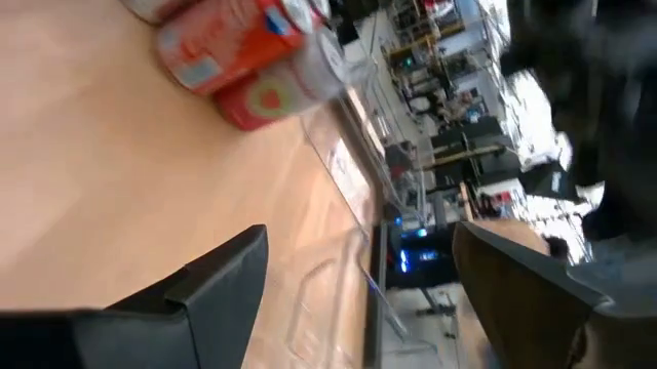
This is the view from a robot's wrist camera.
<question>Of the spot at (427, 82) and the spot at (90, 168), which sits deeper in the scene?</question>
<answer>The more distant is the spot at (427, 82).</answer>
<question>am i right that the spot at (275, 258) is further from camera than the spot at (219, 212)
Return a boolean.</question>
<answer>true</answer>
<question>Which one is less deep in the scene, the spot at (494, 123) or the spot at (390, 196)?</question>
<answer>The closer one is the spot at (390, 196).</answer>
